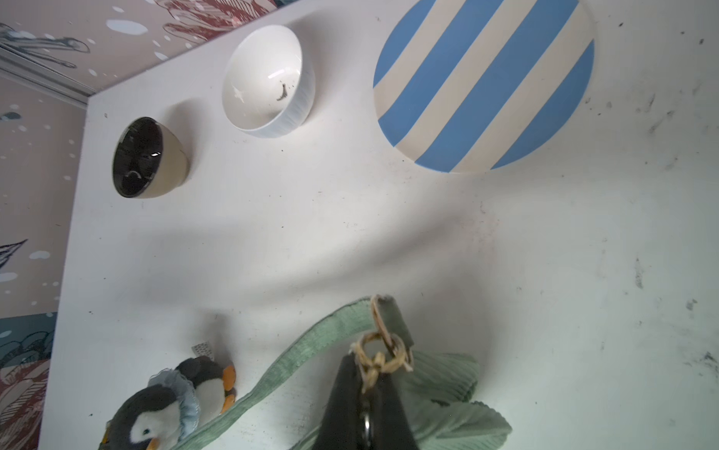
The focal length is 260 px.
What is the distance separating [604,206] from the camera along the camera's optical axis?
0.213 meters

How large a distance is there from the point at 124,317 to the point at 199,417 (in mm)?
273

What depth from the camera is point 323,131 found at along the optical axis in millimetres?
328

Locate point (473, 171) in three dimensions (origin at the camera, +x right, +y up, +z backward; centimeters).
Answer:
(11.1, 4.9, -25.0)

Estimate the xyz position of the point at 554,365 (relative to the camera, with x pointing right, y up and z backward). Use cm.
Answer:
(16.2, -10.9, -21.4)

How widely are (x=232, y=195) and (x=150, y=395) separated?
0.750 feet

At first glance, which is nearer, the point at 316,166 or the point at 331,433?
the point at 331,433

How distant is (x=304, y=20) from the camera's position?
0.363 metres

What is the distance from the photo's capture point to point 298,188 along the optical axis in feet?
1.090

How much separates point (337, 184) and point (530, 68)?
0.724 ft

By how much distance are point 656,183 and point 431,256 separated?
184 mm

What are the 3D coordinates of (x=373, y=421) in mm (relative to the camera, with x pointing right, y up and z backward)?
(4, -49, -70)

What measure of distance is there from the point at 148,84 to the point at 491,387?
27.42 inches

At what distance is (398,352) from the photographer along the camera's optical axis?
0.089 metres

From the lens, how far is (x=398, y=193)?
28.1 cm

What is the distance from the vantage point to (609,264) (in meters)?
0.207

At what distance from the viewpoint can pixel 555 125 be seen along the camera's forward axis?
22.7cm

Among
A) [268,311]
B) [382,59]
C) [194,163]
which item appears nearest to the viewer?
[382,59]

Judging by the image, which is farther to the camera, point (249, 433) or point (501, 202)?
point (249, 433)

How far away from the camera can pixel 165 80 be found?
47.6 cm

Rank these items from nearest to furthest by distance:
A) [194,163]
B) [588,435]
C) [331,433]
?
[331,433], [588,435], [194,163]

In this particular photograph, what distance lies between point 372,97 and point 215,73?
29.1 centimetres
